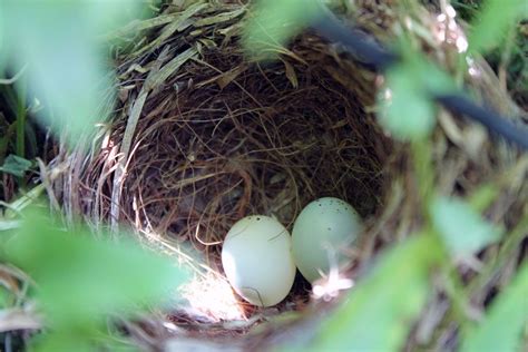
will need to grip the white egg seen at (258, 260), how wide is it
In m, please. 0.015 m
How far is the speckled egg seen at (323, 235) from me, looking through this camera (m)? 0.240 m
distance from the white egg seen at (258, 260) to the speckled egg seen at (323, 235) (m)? 0.016 m
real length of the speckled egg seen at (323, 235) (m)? 0.019 m
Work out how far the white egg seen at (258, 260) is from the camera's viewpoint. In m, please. 0.246 m
